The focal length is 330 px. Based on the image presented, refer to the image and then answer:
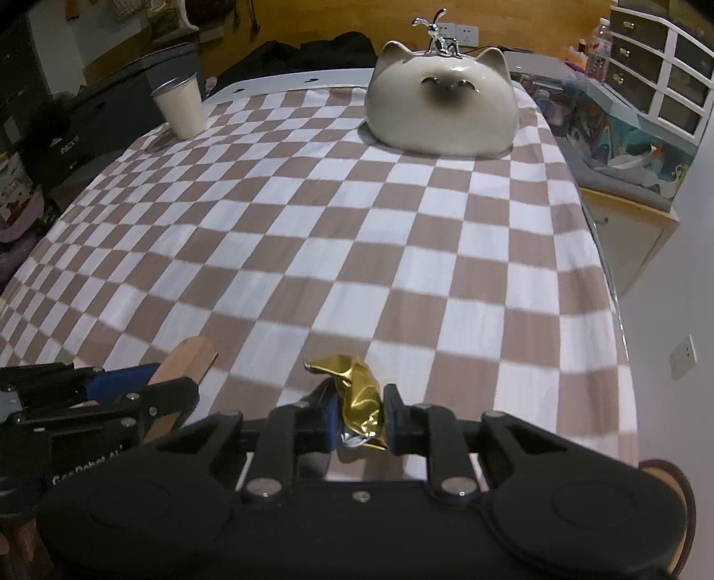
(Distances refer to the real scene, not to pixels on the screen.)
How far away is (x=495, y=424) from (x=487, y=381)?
0.317 ft

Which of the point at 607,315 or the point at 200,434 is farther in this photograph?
the point at 607,315

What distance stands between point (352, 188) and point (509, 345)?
19.3cm

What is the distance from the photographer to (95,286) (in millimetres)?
250

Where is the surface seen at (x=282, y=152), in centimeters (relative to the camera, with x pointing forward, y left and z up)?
(34.6, 9.5, 18.1)

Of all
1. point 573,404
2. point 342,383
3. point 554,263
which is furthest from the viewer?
point 554,263

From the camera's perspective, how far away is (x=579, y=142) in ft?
2.347

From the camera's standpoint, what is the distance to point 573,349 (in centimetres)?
17.4

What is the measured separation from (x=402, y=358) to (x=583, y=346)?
11.4cm

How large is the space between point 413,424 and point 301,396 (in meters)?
0.097

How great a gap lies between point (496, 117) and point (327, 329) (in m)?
0.269

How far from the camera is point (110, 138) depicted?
1068mm

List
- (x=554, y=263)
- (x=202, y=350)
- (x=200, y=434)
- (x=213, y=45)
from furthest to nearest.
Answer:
(x=213, y=45) → (x=554, y=263) → (x=202, y=350) → (x=200, y=434)

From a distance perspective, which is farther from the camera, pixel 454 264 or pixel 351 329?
pixel 454 264

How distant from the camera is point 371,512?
0.164 ft

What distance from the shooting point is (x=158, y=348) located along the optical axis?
0.664 ft

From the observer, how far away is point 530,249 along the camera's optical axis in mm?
227

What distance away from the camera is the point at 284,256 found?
243 mm

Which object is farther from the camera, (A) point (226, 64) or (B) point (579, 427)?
(A) point (226, 64)

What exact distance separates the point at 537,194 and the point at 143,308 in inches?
14.15

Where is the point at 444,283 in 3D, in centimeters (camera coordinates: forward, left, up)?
(21.5, -5.3, 1.7)

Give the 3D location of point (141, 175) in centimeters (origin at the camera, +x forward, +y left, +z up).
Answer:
(38.5, 33.4, 20.1)

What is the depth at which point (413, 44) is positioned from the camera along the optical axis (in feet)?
3.067
